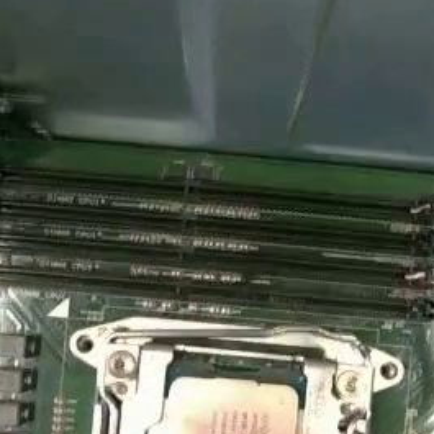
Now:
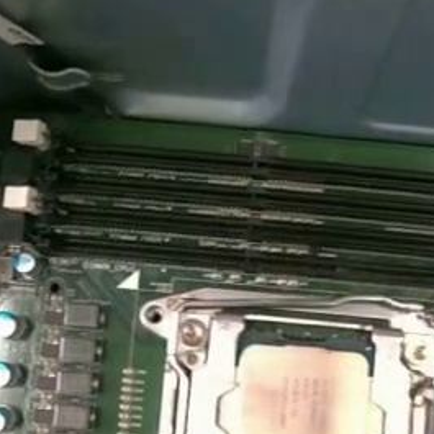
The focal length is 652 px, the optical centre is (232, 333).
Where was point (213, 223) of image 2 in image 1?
[144, 250]
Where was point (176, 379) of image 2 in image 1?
[105, 410]
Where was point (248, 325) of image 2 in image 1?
[178, 355]
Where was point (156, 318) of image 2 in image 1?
[86, 347]
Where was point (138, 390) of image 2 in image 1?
[69, 419]
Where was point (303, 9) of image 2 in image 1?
[209, 50]
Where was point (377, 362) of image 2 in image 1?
[308, 394]
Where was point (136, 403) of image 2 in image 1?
[67, 432]
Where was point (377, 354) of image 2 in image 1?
[308, 386]
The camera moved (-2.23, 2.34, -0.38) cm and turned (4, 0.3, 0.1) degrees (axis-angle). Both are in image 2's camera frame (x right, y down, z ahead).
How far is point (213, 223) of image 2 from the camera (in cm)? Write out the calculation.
Match in image 1: (144, 250)
Lens distortion: small
With the camera's turn undone = (144, 250) rotated by (-4, -0.3, -0.1) degrees = (141, 296)
Shift in y = 296 − 223 = 73 px
Pixels from centre = 296 − 333 = -37 px
Depth = (focal length × move down − pixels from centre × move ahead) / shift = (652 × 2.34 − (-37) × (-0.38)) / 73 = (1525.68 − 14.06) / 73 = 1511.62 / 73 = 20.7 cm
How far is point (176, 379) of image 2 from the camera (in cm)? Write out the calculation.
Match in image 1: (105, 410)
Lens distortion: small
With the camera's turn undone = (105, 410) rotated by (-4, -0.3, -0.1) degrees = (100, 457)
Shift in y = 457 − 379 = 78 px
Pixels from centre = 457 − 333 = 124 px
Depth = (focal length × move down − pixels from centre × move ahead) / shift = (652 × 2.34 − 124 × (-0.38)) / 78 = (1525.68 − (-47.12)) / 78 = 1572.8 / 78 = 20.2 cm
